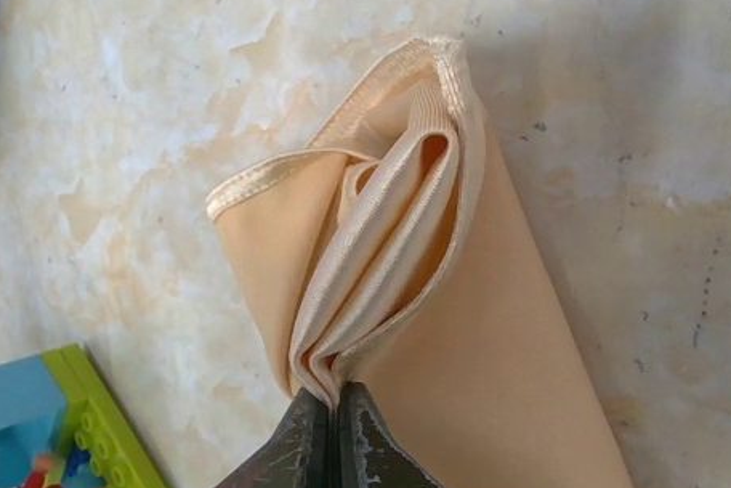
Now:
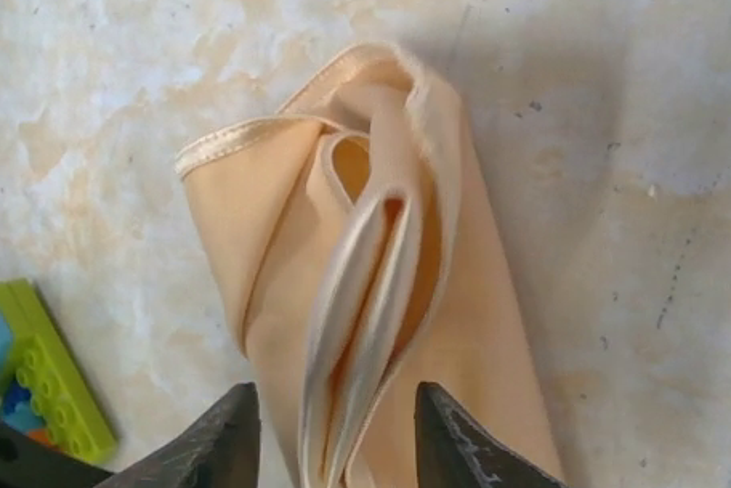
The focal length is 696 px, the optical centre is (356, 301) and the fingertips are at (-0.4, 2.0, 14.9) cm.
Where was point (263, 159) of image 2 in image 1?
[291, 195]
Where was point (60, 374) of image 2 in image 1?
[114, 435]
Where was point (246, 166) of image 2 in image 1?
[274, 203]
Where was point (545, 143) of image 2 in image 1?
[554, 164]
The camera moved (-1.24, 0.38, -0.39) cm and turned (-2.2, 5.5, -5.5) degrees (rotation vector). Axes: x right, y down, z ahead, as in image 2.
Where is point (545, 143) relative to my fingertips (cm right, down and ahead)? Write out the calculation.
Same point in image 1: (554, 164)
Lens distortion: small
Without the rotation = (554, 164) rotated by (2.2, -5.5, 5.5) degrees = (498, 156)
Shift in x = 498 - 545 = -47 px
Pixels from centre = 498 - 356 = 142 px
Depth = (focal length * move right - pixels from centre * move ahead) / shift = (696 * (-1.24) - 142 * (-0.39)) / (-47) = (-863.04 - (-55.38)) / (-47) = -807.66 / (-47) = 17.2 cm
Right of the camera = (x - centre x) * depth / focal length = (545 - 356) * 17.2 / 696 = 4.7 cm
Down from the camera = (y - centre y) * depth / focal length = (143 - 301) * 17.2 / 696 = -3.9 cm
Offset = (right, down, depth) - fingertips = (4.7, -3.9, 17.2) - (-0.4, 2.0, 14.9) = (5.1, -5.9, 2.3) cm
Between the fingers? no
